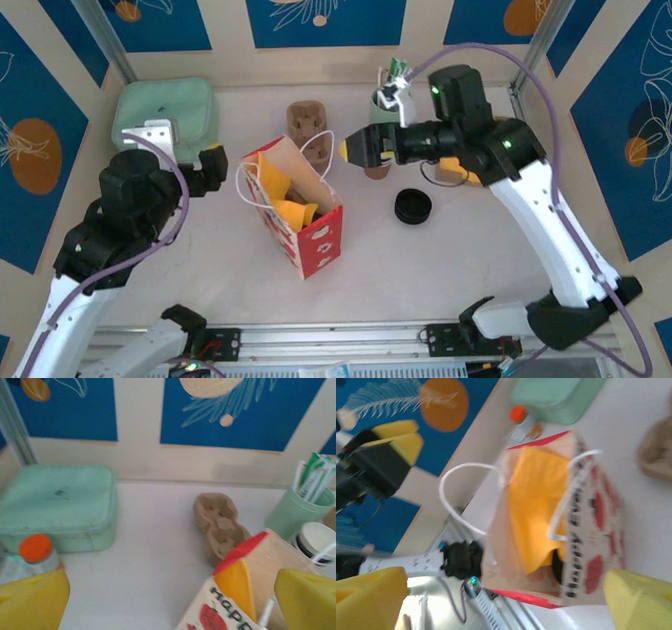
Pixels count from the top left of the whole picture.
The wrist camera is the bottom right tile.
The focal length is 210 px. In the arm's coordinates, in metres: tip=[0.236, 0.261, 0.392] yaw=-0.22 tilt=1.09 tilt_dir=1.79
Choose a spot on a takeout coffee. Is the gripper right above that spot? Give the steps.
Takeout coffee: pixel (558, 568)
Where the gripper would land: (642, 600)
Error right in the image: about -0.097 m
Error up in the image: about 0.048 m
Image right, in the arm's axes = (cos(yaw), sin(yaw)) = (cos(-0.22), sin(-0.22)) = (0.976, -0.218)
Image up, in the arm's axes = (-sin(yaw), cos(yaw)) = (0.218, 0.976)
Move = error right * image right + error up * image up = -0.097 * (0.976, -0.218) + 0.048 * (0.218, 0.976) = (-0.084, 0.068) m
Target = tip + move = (0.236, 0.261) + (-0.084, 0.068) = (0.152, 0.329) m
Distance to move = sqrt((-0.084)^2 + 0.068^2) = 0.108 m
Lined up (within 0.02 m)? 0.108 >= 0.02, so no
